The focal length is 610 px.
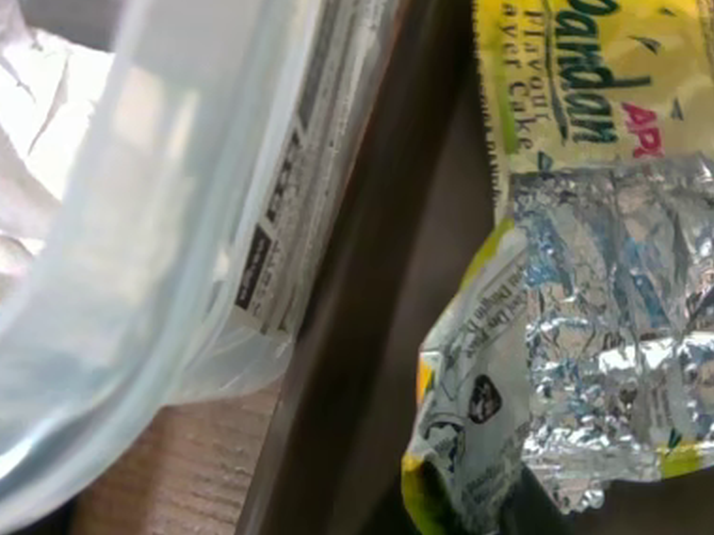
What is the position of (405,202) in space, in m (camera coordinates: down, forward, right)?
(-0.014, 0.136, 0.011)

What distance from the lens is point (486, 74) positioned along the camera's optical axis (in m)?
0.133

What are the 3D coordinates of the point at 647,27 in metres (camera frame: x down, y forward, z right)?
(-0.054, 0.129, 0.065)

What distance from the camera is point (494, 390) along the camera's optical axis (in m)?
0.079

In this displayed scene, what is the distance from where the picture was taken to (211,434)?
13.1 cm

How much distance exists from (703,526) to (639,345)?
0.136ft

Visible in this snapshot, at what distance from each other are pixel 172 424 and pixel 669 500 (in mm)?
104

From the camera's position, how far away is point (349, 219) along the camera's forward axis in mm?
130

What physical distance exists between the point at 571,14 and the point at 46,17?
0.384 ft

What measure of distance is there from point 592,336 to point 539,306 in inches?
0.47

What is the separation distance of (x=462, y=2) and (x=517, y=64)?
2.3cm

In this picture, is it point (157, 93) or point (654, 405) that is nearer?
point (157, 93)

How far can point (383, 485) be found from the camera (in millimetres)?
124

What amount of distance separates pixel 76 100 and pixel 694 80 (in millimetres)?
127

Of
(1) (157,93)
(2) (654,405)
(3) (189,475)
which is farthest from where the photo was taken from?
(3) (189,475)

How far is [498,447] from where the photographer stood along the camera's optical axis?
0.079 meters

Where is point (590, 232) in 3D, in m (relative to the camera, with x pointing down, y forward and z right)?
(-0.007, 0.119, 0.047)

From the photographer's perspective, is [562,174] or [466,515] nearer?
[466,515]

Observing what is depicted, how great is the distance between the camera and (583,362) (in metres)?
0.113

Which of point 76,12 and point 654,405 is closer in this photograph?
point 654,405

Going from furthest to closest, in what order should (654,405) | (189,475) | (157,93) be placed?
(189,475) → (654,405) → (157,93)

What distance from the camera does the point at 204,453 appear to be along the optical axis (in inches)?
5.13

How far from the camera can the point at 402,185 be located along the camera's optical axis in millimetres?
136
